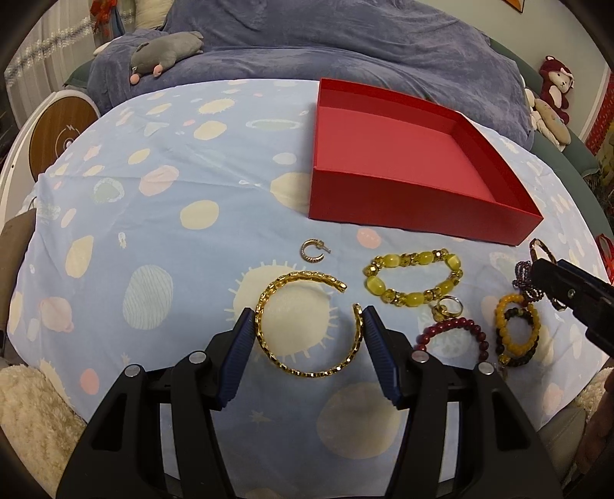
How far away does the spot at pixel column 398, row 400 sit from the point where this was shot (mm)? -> 63 mm
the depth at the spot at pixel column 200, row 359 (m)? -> 0.072 m
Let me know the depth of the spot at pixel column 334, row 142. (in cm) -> 25.0 cm
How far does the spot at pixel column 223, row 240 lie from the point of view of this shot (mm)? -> 167 mm
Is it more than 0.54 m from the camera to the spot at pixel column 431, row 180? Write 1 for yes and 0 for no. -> 0
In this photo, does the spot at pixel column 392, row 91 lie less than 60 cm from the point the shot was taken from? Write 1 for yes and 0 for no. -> 1
